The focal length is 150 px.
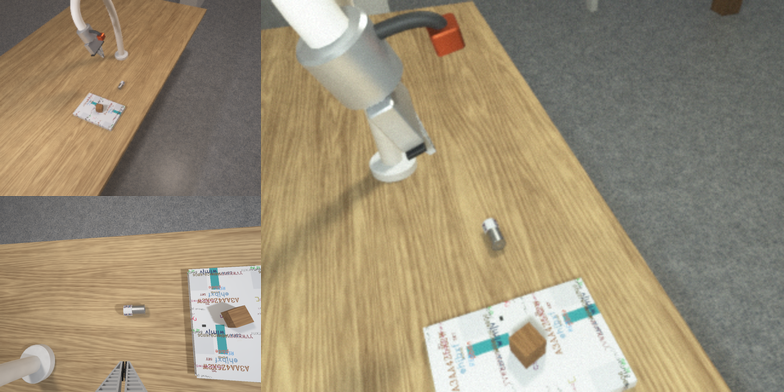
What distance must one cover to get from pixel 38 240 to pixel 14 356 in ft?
3.992

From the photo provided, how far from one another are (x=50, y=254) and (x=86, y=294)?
0.603ft

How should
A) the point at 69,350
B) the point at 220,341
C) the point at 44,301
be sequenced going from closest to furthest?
the point at 220,341 → the point at 69,350 → the point at 44,301

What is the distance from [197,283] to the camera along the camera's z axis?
33.3cm

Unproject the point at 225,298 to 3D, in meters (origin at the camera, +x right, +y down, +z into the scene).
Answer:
(0.207, 0.009, 0.316)

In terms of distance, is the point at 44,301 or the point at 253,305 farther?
the point at 44,301

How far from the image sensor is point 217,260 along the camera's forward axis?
35.3 cm

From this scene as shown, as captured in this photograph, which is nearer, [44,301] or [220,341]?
[220,341]

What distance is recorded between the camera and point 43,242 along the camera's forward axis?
0.462 metres

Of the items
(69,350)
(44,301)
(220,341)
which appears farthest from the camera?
(44,301)

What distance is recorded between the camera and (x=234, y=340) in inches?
11.66

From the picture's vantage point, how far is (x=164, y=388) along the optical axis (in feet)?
1.041

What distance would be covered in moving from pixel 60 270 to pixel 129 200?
1.069 metres

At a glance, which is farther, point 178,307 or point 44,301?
point 44,301

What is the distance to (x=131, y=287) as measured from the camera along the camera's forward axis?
37.9cm

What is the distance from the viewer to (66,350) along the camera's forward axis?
0.375 m

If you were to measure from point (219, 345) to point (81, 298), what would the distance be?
1.136 feet

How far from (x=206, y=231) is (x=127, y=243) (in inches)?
8.14

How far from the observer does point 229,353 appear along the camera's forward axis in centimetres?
29.3

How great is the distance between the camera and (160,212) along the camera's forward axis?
1.133m

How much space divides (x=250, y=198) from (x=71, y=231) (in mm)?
1385

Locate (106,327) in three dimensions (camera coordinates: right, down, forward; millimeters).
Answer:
(-61, 84, 369)

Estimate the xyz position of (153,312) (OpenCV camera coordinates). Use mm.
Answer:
(55, 44, 355)
